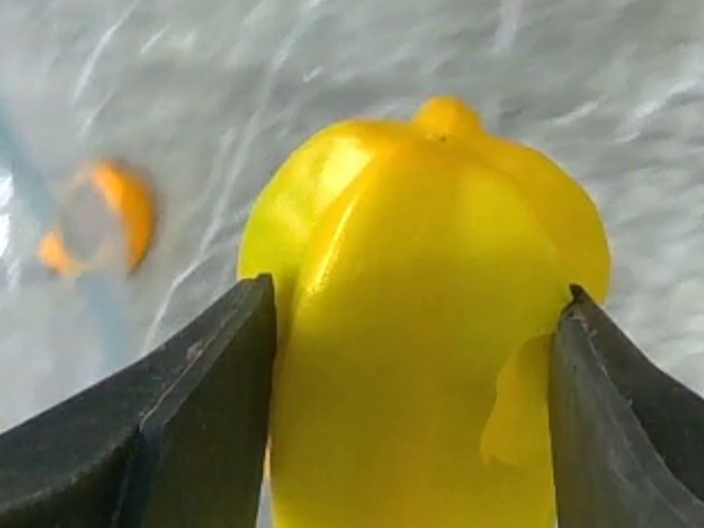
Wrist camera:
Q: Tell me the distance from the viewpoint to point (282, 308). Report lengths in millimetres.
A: Roughly 141 millimetres from the viewpoint.
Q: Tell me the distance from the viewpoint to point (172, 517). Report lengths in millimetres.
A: Roughly 94 millimetres from the viewpoint.
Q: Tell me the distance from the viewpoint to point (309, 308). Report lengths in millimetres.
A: Roughly 134 millimetres from the viewpoint.
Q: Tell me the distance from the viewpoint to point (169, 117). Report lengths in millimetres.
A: Roughly 502 millimetres from the viewpoint.
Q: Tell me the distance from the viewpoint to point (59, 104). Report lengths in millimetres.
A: Roughly 565 millimetres from the viewpoint.
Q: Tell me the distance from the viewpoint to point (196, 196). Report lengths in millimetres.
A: Roughly 481 millimetres from the viewpoint.
